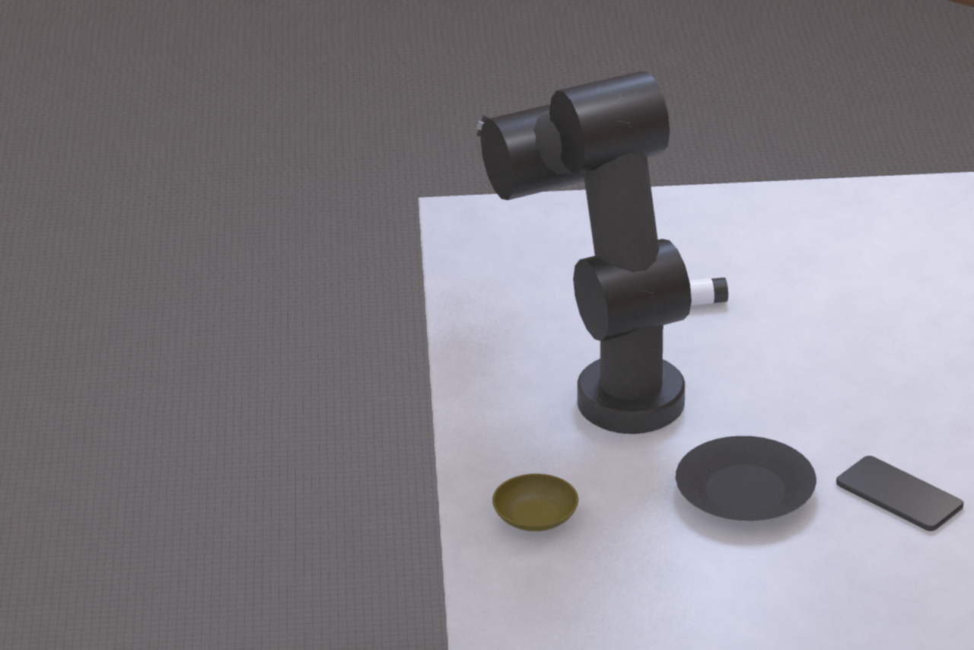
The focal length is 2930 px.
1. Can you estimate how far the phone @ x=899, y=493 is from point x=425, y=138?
2.18 m or so.
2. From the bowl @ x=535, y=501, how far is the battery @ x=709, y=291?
It's about 0.48 m.
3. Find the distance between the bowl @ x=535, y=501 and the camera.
Maybe 3.55 m.
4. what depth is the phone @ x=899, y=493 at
Depth: 3.54 m.
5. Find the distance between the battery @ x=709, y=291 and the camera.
3.88 m, roughly.
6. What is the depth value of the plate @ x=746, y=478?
3.58 m, roughly.
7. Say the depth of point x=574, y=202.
It's 4.12 m away.
